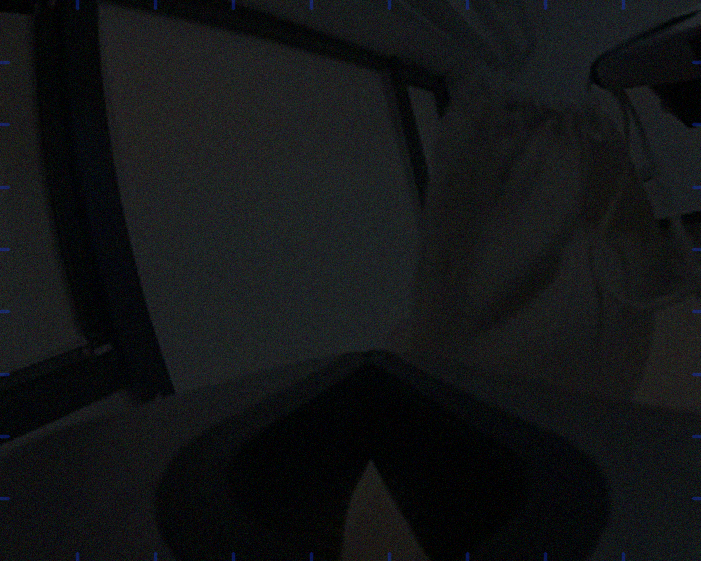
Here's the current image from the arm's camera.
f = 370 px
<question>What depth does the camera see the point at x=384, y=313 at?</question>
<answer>about 65 inches</answer>
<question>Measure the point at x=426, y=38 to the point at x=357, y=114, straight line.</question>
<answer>about 23 inches</answer>
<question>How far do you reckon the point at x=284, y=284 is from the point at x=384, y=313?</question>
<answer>about 24 inches</answer>
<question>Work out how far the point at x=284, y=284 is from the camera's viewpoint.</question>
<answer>about 46 inches</answer>
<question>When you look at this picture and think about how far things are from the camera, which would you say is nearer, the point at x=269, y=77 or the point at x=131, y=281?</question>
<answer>the point at x=131, y=281</answer>
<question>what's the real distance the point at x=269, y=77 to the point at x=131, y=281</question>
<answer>about 33 inches</answer>
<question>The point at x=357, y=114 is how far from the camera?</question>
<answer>about 62 inches</answer>
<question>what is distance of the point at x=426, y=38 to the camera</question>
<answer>about 62 inches</answer>
